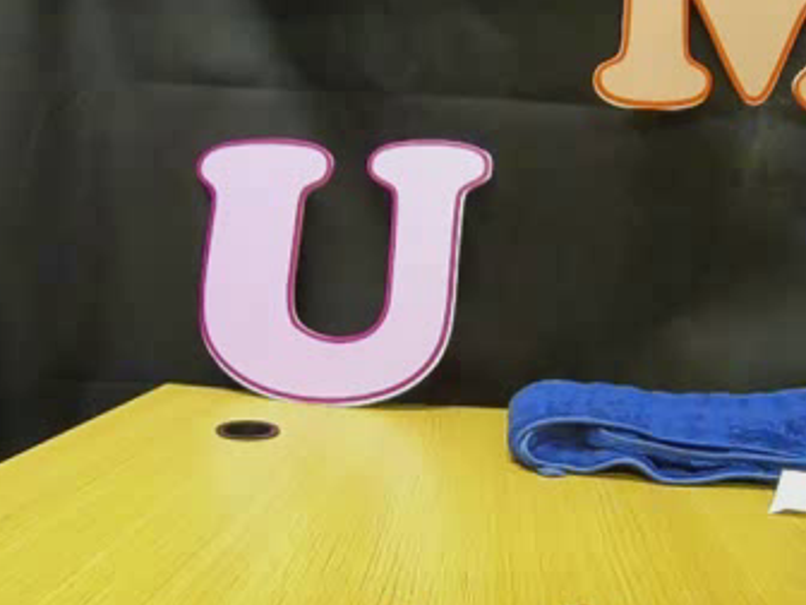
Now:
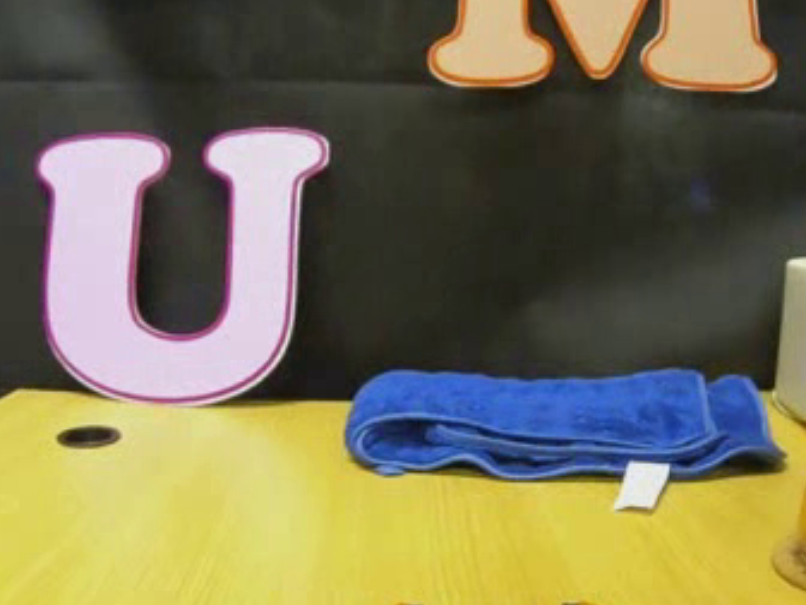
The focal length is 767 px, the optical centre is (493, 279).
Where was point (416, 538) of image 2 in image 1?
[578, 537]
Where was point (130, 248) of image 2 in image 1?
[291, 251]
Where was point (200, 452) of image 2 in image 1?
[358, 450]
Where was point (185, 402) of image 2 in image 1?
[340, 402]
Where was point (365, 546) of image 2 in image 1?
[527, 543]
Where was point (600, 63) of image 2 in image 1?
[755, 90]
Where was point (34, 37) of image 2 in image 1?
[197, 41]
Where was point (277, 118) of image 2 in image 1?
[440, 132]
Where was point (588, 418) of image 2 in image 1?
[740, 429]
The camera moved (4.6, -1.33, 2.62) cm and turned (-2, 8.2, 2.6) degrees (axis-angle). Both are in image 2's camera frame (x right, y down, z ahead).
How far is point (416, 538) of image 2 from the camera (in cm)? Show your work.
In image 1: (578, 537)
Lens distortion: too large to triangulate
Depth by eye ~ 43.3 cm
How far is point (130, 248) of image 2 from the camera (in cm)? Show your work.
In image 1: (291, 251)
Lens distortion: too large to triangulate
Depth by eye ~ 74.1 cm
